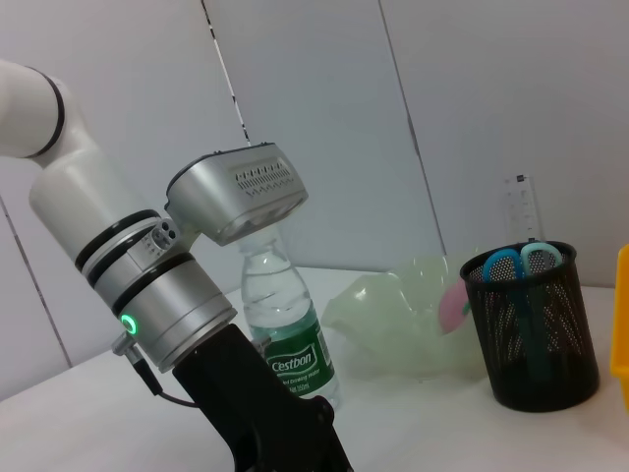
[request] Along the viewing direction, how far away is the point at 607,135?
(a) 136 mm
(b) 273 mm
(c) 548 mm
[reply] (c) 548 mm
[request] Find the depth of the point at 41,65.
(a) 884 mm
(b) 503 mm
[reply] (a) 884 mm
[request] Give me the range from the camera to the point at 162,150.
(a) 987 mm
(b) 1975 mm
[reply] (a) 987 mm
[request] Are the camera and the point at 611,298 separated by more than 1000 mm?
(a) Yes
(b) No
[reply] (b) No
[request] What's the camera depth reading for the point at 443,49?
(a) 166 mm
(b) 656 mm
(c) 330 mm
(d) 1303 mm
[reply] (b) 656 mm
[request] Does the gap between the lens and the point at 191,224 exceed 100 mm?
(a) No
(b) Yes
[reply] (b) Yes
